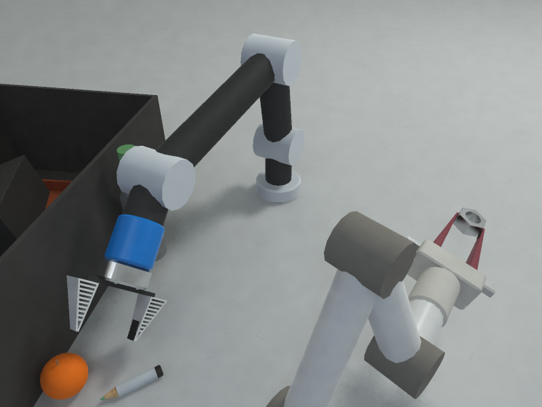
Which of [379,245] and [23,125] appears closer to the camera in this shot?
[379,245]

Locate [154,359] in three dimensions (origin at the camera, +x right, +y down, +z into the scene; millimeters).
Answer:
(-177, 237, 641)

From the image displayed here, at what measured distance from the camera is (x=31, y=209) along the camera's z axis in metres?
0.72

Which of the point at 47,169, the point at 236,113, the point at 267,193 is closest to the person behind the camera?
the point at 236,113

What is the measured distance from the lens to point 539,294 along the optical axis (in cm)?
74.0

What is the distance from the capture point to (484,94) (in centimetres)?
141.1

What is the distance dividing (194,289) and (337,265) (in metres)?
0.42

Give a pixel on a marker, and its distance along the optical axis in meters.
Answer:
(135, 382), 0.596 meters

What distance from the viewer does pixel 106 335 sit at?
0.68 m

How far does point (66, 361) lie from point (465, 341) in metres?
0.59

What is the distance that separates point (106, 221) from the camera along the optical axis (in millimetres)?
727

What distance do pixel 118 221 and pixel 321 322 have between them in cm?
33.1

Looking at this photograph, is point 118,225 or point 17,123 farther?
point 17,123

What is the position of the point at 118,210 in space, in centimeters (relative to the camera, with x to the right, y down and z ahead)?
(-27.7, 1.3, 76.3)

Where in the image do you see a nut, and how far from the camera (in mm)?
(469,222), 630 mm

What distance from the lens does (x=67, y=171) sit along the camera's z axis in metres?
1.04

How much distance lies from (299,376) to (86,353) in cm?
38.6

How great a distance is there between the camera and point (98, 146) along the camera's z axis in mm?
975

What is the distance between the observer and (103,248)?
725mm
